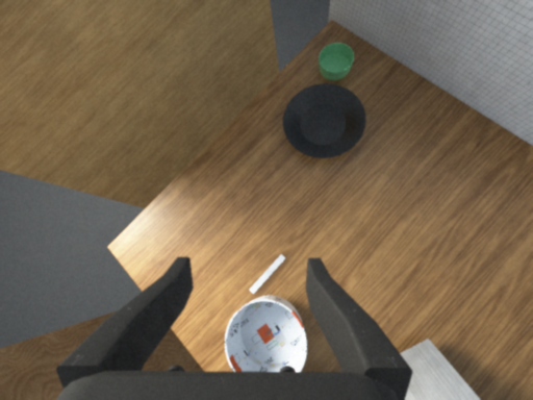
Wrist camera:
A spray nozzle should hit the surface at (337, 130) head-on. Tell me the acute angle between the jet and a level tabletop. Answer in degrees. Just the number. 89
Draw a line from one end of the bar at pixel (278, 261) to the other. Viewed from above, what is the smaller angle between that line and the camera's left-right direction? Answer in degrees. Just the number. 47
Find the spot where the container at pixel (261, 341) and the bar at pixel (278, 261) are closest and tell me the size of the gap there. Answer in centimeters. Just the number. 1
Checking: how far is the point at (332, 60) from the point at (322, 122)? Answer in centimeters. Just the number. 15
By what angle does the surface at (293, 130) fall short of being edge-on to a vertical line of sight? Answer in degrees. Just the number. 62
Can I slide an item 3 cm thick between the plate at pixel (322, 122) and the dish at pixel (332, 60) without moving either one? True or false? False
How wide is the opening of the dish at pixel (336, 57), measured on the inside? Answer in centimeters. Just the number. 7
